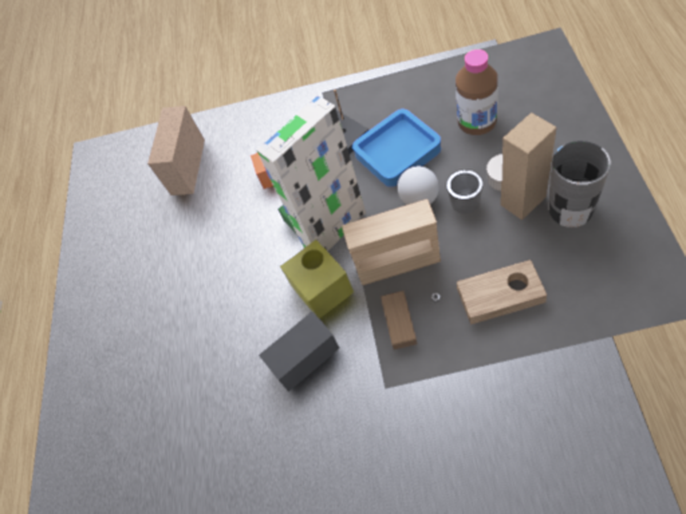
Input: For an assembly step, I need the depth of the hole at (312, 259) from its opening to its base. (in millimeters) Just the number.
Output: 24
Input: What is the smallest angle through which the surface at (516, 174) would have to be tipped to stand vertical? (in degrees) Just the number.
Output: 0
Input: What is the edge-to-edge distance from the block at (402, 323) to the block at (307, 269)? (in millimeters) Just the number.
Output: 41
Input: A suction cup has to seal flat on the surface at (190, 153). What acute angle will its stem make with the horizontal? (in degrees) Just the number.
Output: 0
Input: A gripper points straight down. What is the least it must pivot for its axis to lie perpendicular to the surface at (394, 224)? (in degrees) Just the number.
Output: 0
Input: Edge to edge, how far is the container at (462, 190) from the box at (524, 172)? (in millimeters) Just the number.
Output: 26
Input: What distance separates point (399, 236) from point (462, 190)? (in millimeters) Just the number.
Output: 166
